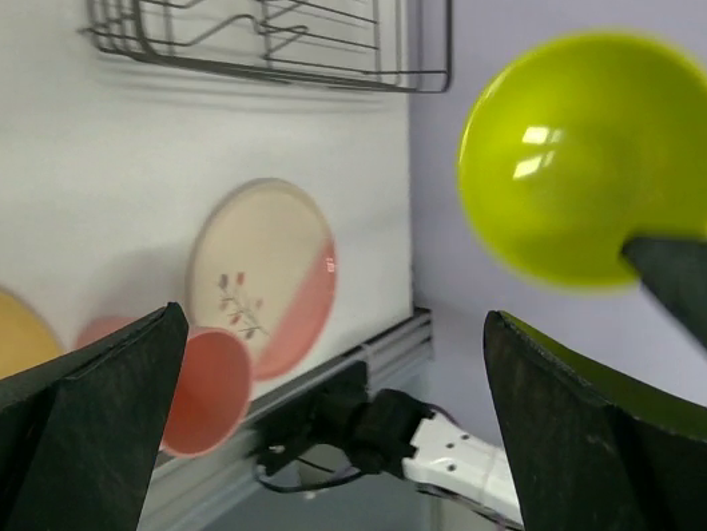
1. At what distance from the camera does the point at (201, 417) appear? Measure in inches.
That's 15.2 in.
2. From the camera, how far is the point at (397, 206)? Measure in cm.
Close to 76.1 cm.
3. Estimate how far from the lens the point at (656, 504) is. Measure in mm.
Estimated at 65 mm.
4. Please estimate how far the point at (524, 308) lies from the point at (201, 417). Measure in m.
About 0.526 m, straight-line.
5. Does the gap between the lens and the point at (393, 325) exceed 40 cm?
Yes
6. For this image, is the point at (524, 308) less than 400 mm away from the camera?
No
